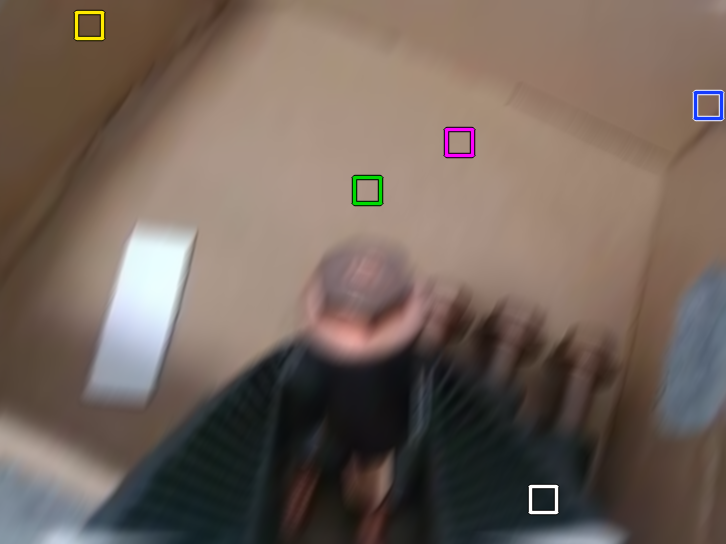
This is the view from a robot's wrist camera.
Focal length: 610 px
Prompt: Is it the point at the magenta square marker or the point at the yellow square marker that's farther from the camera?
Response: point at the magenta square marker

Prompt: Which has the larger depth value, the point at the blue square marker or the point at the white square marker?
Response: point at the blue square marker

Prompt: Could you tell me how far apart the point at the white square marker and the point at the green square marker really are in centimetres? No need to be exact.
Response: 15

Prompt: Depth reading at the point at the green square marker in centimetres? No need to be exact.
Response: 22

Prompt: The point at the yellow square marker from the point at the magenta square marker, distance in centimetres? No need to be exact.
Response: 13

